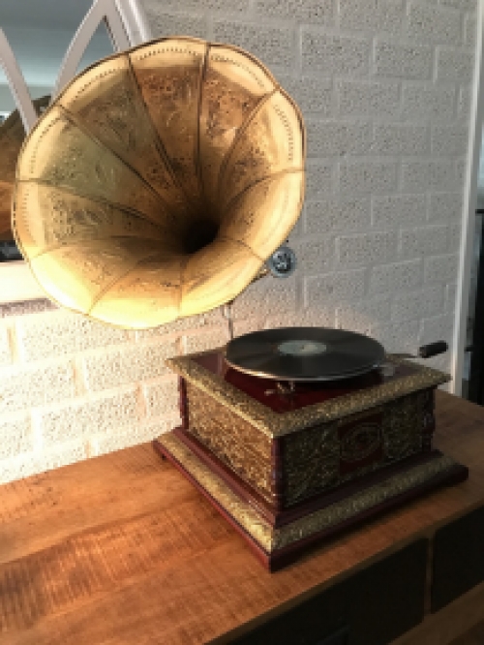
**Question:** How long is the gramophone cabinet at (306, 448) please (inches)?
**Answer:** close to 18.6 in

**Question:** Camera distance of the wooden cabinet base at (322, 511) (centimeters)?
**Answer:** I'd say 128.6 cm.

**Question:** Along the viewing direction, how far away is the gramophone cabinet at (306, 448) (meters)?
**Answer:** It's roughly 1.272 m from the lens.

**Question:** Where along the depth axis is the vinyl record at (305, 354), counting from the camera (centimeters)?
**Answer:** I'd say 137.2 cm.

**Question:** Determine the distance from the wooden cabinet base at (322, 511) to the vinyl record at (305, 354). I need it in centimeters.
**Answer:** Roughly 24.4 cm.

